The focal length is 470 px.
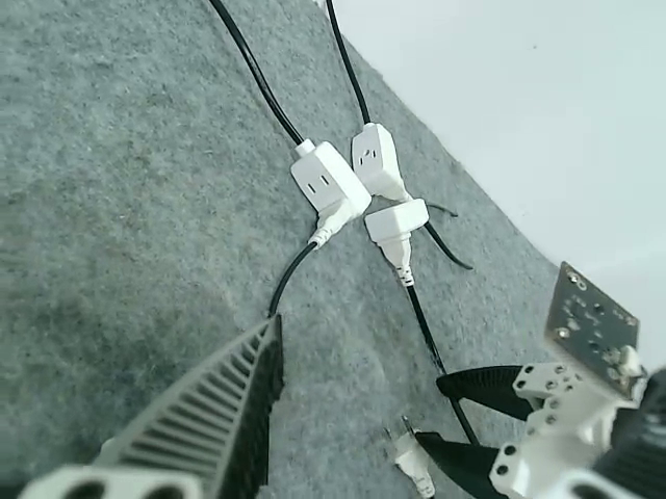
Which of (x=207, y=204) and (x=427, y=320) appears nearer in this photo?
(x=207, y=204)

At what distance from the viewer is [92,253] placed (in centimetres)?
18.0

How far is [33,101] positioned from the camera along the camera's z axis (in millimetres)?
183

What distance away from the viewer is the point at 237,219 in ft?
0.810

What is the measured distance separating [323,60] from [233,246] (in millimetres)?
220

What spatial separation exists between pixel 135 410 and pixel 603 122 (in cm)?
53.3

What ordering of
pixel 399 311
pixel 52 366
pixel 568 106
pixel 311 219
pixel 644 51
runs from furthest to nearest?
pixel 568 106, pixel 644 51, pixel 399 311, pixel 311 219, pixel 52 366

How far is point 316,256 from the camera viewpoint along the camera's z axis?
289 millimetres

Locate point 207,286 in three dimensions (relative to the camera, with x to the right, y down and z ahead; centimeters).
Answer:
(-5.7, 1.7, 21.6)

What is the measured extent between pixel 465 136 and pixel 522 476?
405mm

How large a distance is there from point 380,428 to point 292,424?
0.234ft

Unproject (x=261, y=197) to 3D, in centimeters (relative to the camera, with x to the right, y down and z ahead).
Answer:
(-4.0, -3.1, 26.8)

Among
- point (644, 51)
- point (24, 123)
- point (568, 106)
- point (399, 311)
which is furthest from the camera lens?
point (568, 106)

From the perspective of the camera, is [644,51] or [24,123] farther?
[644,51]

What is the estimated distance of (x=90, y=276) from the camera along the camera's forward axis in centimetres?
17.6

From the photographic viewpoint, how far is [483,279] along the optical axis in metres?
0.490

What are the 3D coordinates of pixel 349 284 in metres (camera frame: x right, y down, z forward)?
(0.012, 0.022, 0.304)

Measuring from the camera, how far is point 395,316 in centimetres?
33.3

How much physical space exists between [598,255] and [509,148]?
0.279 metres

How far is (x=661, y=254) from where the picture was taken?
68.0 centimetres

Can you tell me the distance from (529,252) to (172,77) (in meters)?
0.554

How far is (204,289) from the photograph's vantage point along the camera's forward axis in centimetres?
21.4

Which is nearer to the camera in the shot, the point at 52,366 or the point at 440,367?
the point at 52,366
